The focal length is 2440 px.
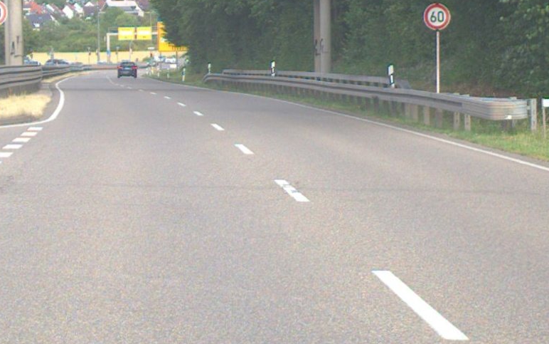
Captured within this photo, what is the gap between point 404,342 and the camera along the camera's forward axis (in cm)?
1302

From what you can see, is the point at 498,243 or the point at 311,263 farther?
the point at 498,243

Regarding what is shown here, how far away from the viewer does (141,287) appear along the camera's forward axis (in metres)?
15.6

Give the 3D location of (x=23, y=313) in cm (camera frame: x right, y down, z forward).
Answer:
(-145, 81, 1404)

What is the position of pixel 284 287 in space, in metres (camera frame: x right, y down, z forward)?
(0.06, 0.74, 15.79)

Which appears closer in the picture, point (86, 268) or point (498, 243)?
point (86, 268)

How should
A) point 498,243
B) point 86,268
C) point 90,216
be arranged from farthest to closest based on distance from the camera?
point 90,216
point 498,243
point 86,268

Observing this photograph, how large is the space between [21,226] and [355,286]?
562 cm

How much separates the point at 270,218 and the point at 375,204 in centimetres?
272

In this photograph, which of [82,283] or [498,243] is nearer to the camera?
[82,283]

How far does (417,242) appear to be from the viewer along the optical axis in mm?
19551

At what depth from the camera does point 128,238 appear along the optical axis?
776 inches

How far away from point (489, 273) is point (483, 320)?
9.24ft

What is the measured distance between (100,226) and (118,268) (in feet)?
12.6

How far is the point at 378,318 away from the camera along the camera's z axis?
1410 centimetres

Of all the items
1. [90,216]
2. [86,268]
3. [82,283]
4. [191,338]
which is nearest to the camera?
[191,338]

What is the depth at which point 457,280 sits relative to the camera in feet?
53.9

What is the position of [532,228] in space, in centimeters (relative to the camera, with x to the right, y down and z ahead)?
(222, 49, 2119)

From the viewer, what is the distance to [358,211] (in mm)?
23439

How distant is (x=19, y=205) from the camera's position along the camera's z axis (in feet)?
78.0

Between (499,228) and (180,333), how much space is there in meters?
8.40

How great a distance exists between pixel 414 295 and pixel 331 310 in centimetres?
106

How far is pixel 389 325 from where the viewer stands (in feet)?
44.8
